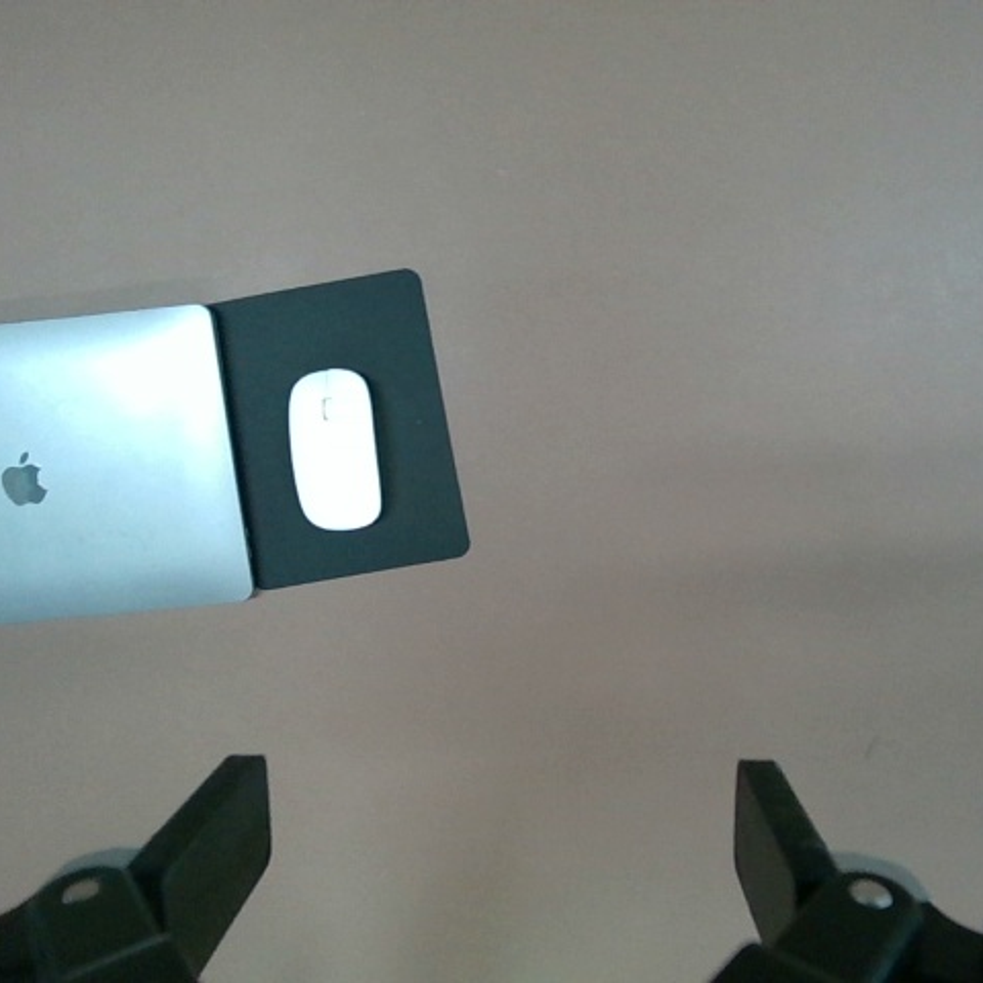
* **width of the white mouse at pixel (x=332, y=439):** 6 cm.
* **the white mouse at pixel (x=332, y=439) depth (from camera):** 55 cm.
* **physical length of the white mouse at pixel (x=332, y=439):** 11 cm.
